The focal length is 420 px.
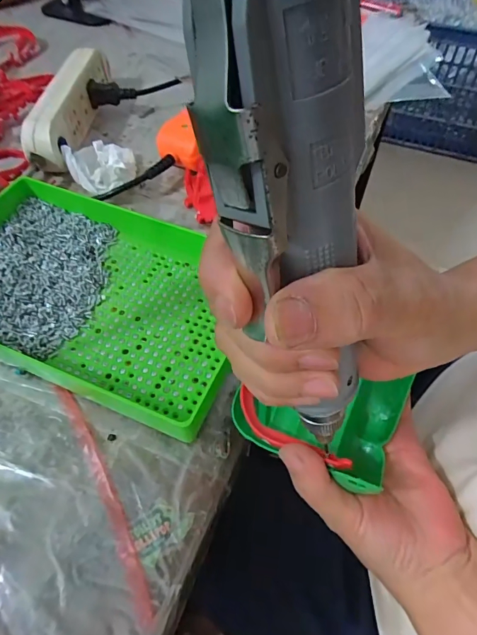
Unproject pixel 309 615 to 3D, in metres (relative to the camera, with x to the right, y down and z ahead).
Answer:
(0.051, 0.215, 0.300)

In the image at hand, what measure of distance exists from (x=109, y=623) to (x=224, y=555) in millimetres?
113

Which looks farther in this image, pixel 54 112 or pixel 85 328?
pixel 54 112

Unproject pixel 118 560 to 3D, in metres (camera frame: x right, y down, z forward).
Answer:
(-0.068, 0.138, 0.236)

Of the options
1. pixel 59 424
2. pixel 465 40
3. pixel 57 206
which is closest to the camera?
pixel 59 424

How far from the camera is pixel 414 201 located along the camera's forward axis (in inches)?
62.11

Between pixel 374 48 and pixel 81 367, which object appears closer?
pixel 81 367

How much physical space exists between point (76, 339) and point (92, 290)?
0.138ft

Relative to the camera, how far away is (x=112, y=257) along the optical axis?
346 mm

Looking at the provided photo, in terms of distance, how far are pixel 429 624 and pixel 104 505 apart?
0.20m

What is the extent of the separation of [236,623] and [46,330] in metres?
0.26

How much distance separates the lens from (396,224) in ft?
5.25

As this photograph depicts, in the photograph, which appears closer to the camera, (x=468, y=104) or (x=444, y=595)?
(x=444, y=595)

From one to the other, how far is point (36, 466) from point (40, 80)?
486 mm

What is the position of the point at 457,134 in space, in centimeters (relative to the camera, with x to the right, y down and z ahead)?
(77.6, -64.8, 147.9)

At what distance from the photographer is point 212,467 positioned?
270 millimetres

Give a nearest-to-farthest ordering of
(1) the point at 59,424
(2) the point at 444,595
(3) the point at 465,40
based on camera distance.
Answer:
(2) the point at 444,595
(1) the point at 59,424
(3) the point at 465,40

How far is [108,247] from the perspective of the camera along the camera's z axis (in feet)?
1.16

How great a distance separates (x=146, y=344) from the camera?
29.9cm

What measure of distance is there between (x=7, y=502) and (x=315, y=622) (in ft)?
0.74

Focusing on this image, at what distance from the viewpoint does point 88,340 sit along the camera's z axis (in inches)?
11.89

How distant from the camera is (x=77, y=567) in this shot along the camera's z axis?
0.765 ft

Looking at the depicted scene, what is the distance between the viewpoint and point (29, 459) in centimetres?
26.5
